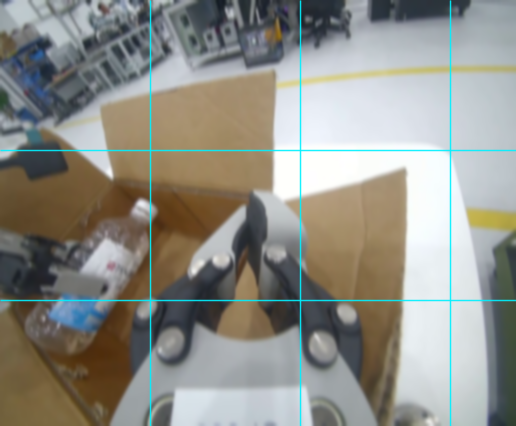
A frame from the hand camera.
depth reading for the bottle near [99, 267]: 0.7 feet
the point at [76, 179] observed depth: 1.0 feet
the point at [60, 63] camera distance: 12.1 feet
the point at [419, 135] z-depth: 3.9 feet
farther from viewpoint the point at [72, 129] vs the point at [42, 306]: the point at [72, 129]
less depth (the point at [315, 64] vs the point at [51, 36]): the point at [315, 64]
